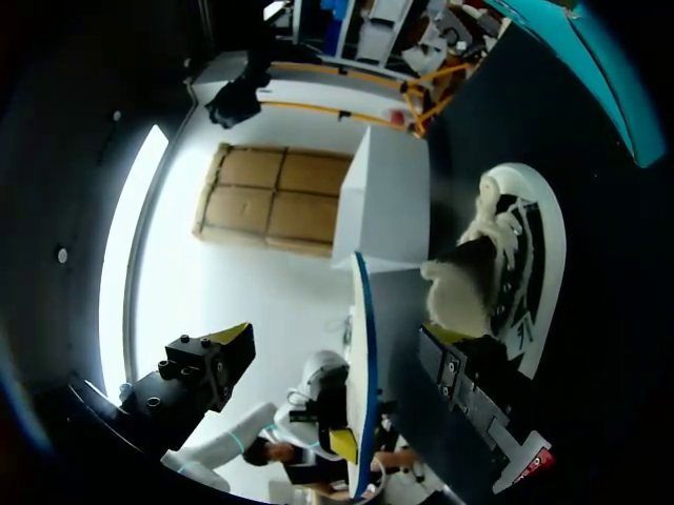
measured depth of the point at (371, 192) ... 15.8 inches.
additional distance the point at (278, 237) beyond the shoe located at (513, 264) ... 53.5 inches.
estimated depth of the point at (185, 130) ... 64.9 inches.
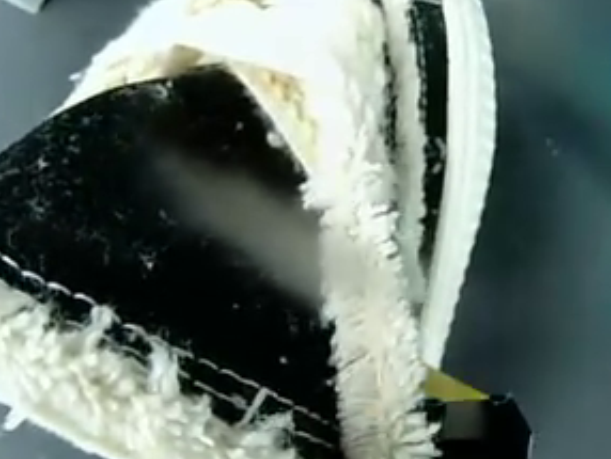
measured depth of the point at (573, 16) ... 8.0 inches.
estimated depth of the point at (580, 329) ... 8.3 inches.
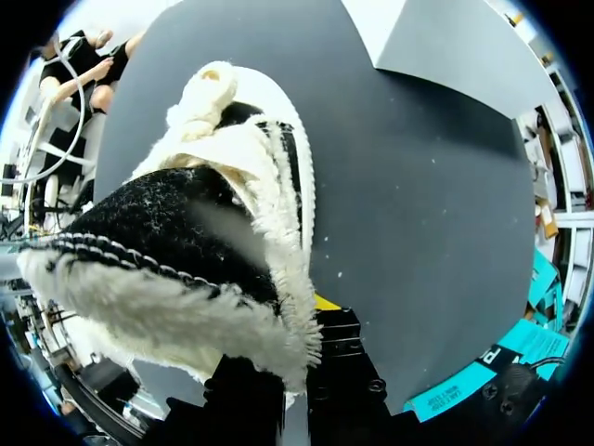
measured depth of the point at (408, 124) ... 5.7 inches.
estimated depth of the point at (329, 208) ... 5.7 inches.
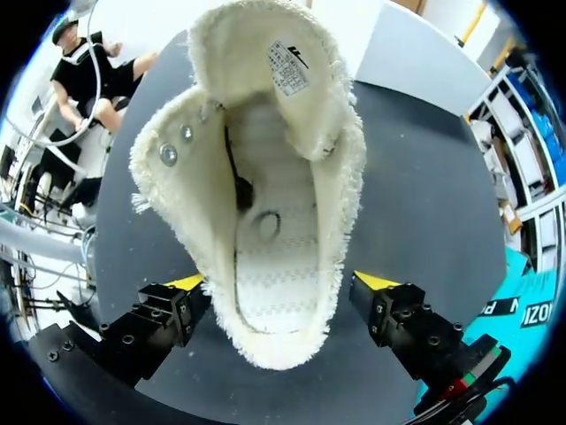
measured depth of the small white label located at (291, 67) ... 2.8 inches.
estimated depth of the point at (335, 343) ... 5.0 inches.
